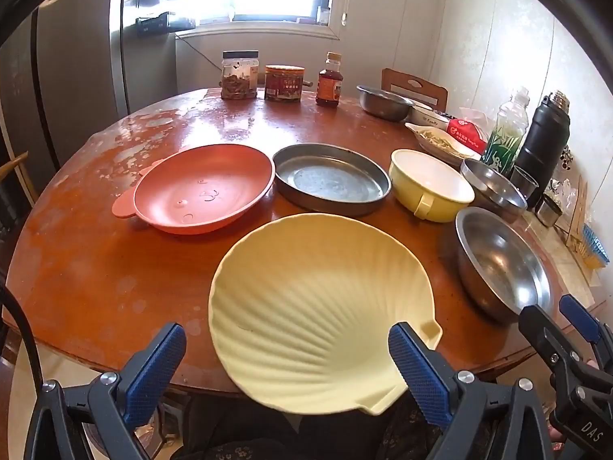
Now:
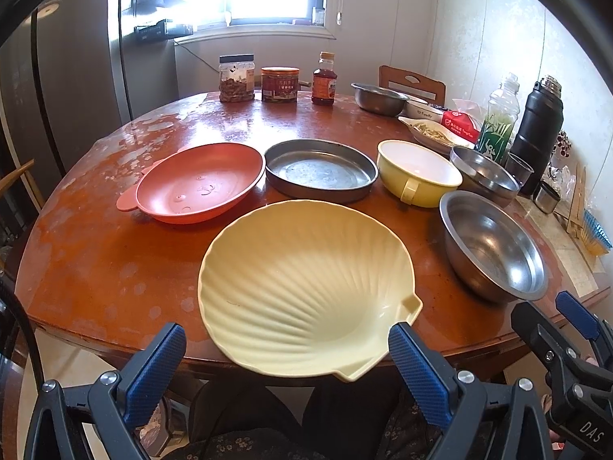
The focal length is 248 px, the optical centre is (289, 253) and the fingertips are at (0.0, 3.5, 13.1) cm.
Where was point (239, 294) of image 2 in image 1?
[252, 318]
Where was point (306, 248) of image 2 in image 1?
[320, 267]
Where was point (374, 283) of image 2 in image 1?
[390, 306]
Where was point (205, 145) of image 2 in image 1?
[208, 145]
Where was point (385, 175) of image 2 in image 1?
[398, 188]
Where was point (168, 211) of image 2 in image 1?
[169, 219]
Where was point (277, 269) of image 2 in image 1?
[290, 290]
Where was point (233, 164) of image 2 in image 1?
[238, 168]
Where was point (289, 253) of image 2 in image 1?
[303, 272]
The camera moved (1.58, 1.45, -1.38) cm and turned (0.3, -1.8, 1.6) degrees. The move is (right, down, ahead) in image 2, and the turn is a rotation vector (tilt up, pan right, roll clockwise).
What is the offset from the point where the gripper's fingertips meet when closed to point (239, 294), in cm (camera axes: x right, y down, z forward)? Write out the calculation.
Same point in image 1: (252, 318)
Lens distortion: small
Corrected for the turn = (252, 318) rotated by (-0.3, 1.8, -1.6) degrees = (262, 320)
Parallax in y = 320 - 294 = 26 px
Pixels from centre = 320 - 253 = 67 px
Depth = (focal length · move down - pixels from centre · move ahead) / parallax = (248 · 1.45 - 67 · (-1.38)) / 26 = (359.6 - (-92.46)) / 26 = 452.06 / 26 = 17.4 cm
Right of the camera = (x - centre x) · depth / focal length = (239 - 289) · 17.4 / 248 = -3.5 cm
Down from the camera = (y - centre y) · depth / focal length = (294 - 253) · 17.4 / 248 = 2.9 cm
From the fingertips = (right, down, depth) - fingertips = (-3.5, 2.9, 17.4) - (0.0, 3.5, 13.1) = (-3.5, -0.6, 4.3) cm
Between the fingers? no
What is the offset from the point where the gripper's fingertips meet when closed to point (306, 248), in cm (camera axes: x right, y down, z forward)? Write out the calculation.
Same point in image 1: (320, 267)
Lens distortion: small
Corrected for the turn = (320, 267) rotated by (-0.3, 1.8, -1.6) degrees = (328, 267)
Parallax in x = 328 - 306 = 22 px
Pixels from centre = 328 - 289 = 39 px
Depth = (focal length · move right - pixels from centre · move ahead) / parallax = (248 · 1.58 - 39 · (-1.38)) / 22 = (391.84 - (-53.82)) / 22 = 445.66 / 22 = 20.3 cm
Right of the camera = (x - centre x) · depth / focal length = (306 - 289) · 20.3 / 248 = 1.4 cm
Down from the camera = (y - centre y) · depth / focal length = (248 - 253) · 20.3 / 248 = -0.4 cm
From the fingertips = (right, down, depth) - fingertips = (1.4, -0.4, 20.3) - (0.0, 3.5, 13.1) = (1.4, -3.9, 7.2) cm
Between the fingers? no
